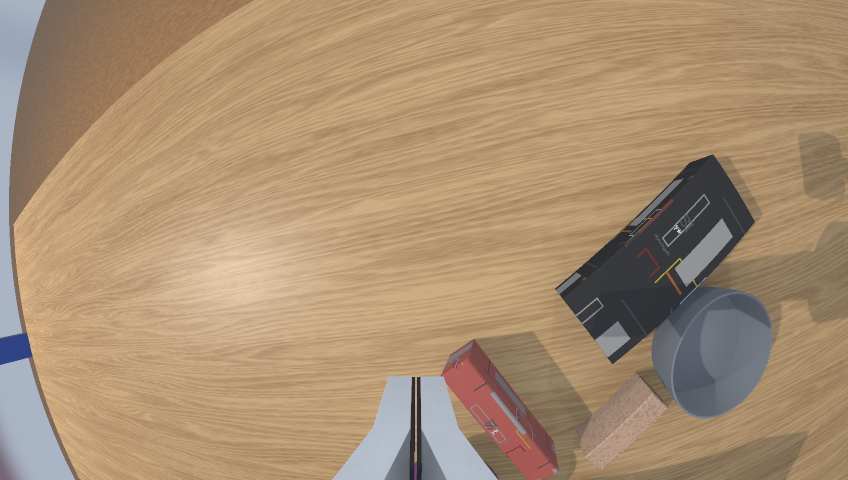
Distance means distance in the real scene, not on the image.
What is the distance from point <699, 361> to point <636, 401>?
6.0 cm
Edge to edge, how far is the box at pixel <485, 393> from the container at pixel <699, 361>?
7.8 cm
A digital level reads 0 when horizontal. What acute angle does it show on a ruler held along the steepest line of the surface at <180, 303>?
0°
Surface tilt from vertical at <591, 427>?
0°
